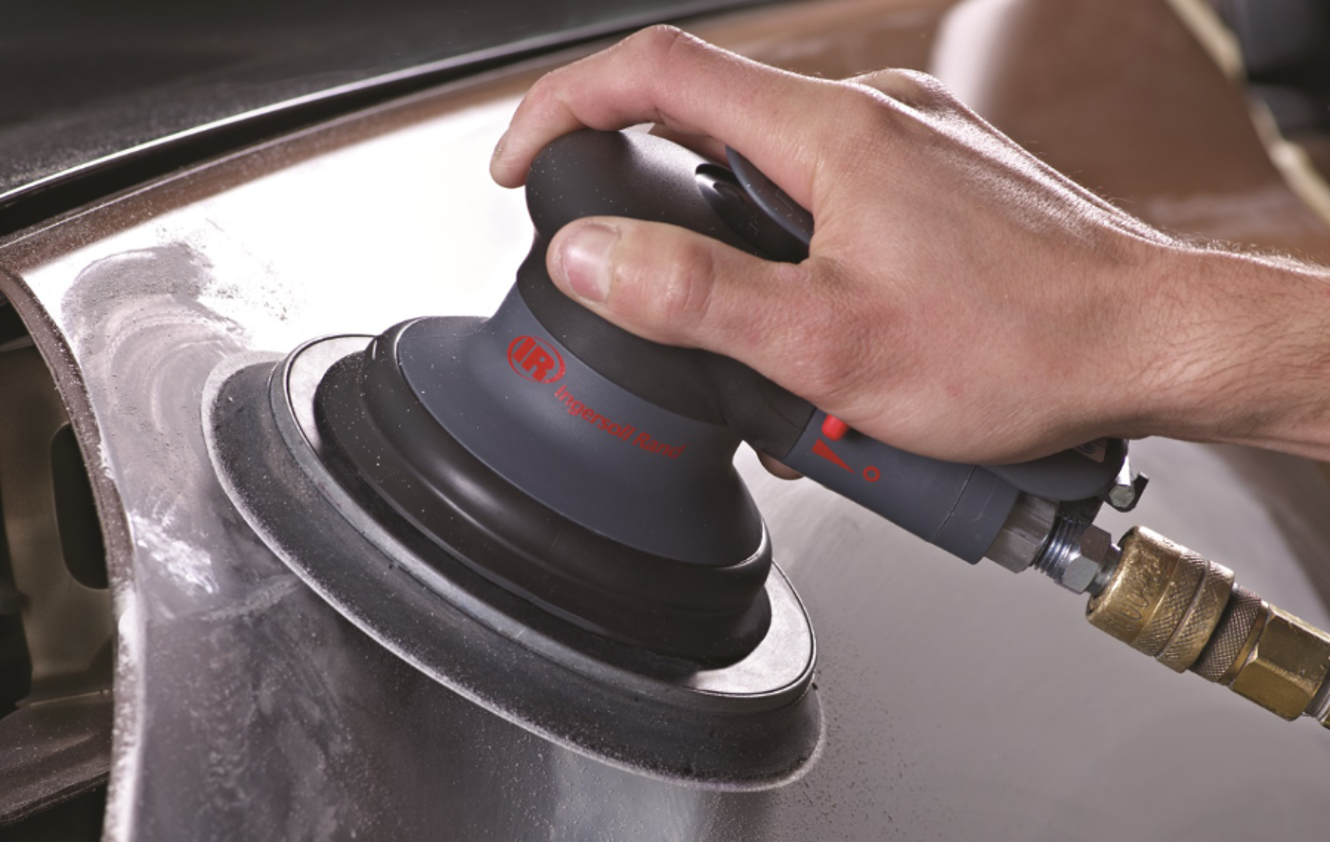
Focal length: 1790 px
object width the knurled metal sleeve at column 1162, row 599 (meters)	0.026
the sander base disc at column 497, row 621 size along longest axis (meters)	0.144
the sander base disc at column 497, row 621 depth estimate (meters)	0.372
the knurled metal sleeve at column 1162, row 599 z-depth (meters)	0.407
